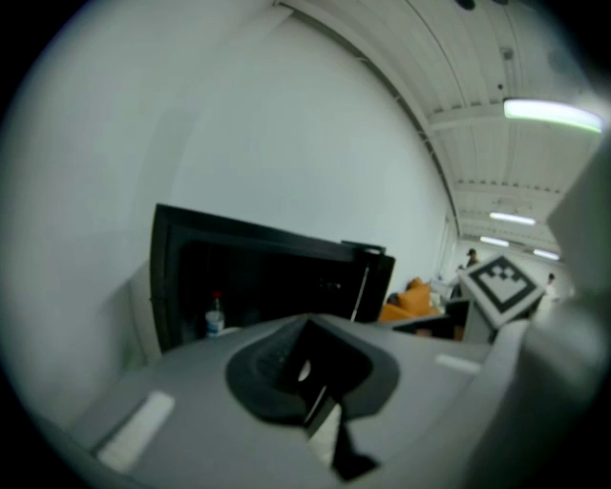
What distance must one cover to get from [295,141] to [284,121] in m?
0.108

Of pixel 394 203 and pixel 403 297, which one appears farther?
pixel 403 297

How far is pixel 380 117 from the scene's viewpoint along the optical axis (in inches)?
34.81

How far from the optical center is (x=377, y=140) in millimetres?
891

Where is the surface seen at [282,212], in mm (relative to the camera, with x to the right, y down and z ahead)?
(-107, -139, 607)

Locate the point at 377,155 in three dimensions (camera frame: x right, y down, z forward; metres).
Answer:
(0.524, -0.666, 0.905)

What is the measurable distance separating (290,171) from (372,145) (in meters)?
0.726

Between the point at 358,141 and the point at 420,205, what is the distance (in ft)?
4.211

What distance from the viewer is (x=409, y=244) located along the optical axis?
140.4cm

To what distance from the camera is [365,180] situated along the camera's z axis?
34.09 inches

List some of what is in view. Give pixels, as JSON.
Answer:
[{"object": "ceiling light strips", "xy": [548, 113]}]

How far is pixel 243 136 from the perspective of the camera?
0.462 meters

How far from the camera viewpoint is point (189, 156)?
37.3cm

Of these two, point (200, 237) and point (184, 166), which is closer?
point (200, 237)

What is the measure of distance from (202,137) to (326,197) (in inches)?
23.89

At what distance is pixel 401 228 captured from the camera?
4.074 ft

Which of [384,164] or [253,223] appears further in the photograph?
[384,164]

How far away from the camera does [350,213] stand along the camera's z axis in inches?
32.83
